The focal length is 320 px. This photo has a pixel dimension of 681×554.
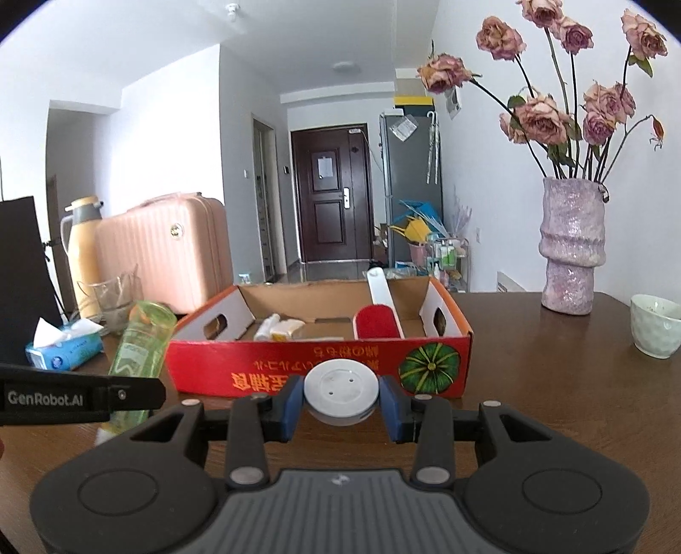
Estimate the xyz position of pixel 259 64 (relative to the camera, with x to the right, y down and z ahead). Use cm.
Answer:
(-94.3, -279.4, 276.6)

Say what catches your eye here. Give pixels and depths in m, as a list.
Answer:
- smooth round white disc (341, 392): 0.143 m
- open red cardboard box (284, 359): 0.295 m
- red lint brush (377, 326): 0.362 m

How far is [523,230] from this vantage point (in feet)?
3.645

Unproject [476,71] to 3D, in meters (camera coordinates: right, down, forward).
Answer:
(0.735, -1.295, 1.259)

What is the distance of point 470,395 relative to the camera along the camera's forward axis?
0.299 meters

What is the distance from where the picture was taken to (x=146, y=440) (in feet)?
0.223

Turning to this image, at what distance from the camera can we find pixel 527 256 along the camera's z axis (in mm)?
1103

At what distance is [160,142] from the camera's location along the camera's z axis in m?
2.472

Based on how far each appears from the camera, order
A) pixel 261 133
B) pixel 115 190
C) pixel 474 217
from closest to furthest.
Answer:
pixel 474 217
pixel 115 190
pixel 261 133

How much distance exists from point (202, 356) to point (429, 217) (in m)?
2.327

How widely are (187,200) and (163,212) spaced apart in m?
0.053

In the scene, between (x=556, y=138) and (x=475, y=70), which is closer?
(x=556, y=138)

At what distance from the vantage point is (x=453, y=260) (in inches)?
74.47

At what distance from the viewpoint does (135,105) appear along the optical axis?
2.342 m

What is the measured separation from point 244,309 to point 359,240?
4.392 metres

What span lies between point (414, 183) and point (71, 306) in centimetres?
427.2

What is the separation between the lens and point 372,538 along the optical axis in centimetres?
4.0

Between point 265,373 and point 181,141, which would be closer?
point 265,373
